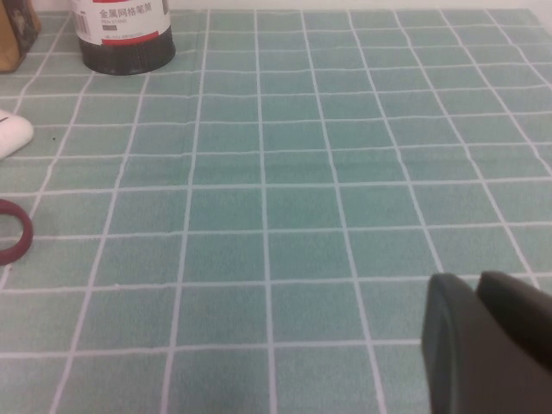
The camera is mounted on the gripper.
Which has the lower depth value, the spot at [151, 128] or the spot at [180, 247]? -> spot at [180, 247]
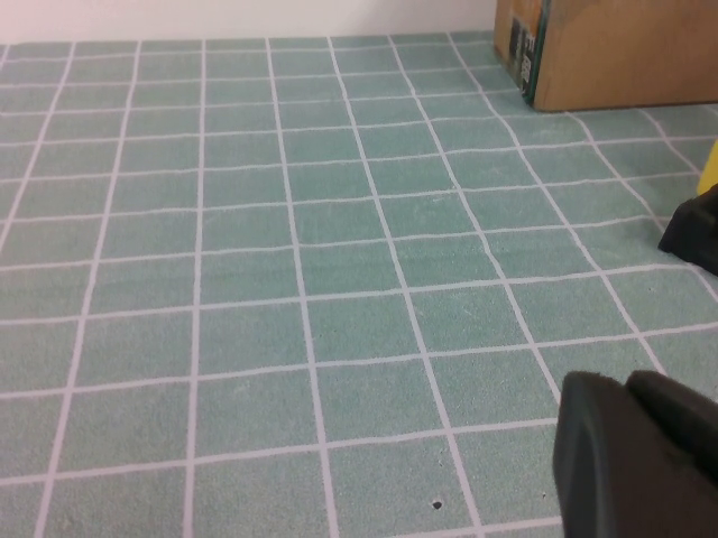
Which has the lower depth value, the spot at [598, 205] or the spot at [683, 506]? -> spot at [683, 506]
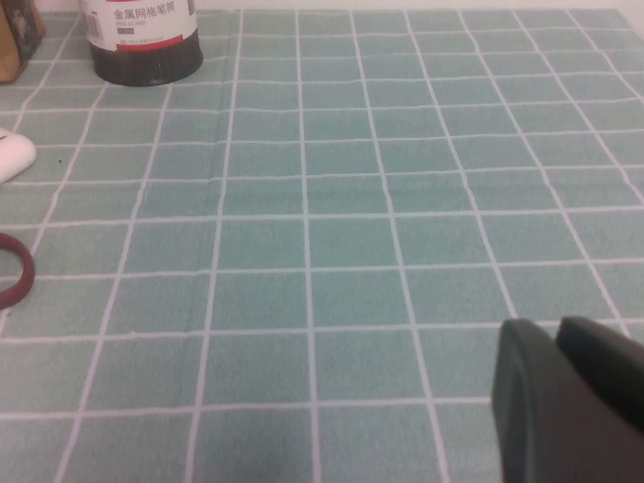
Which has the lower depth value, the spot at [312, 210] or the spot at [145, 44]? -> spot at [312, 210]
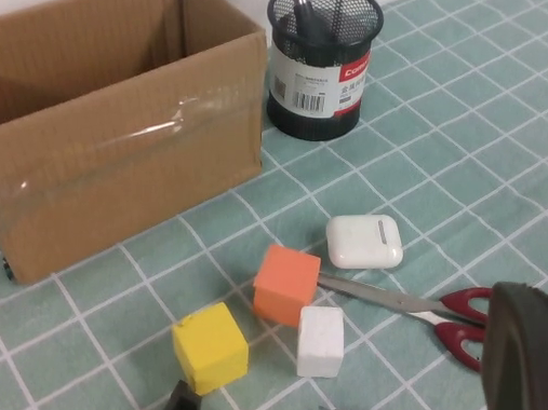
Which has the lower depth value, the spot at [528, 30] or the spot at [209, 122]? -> spot at [209, 122]
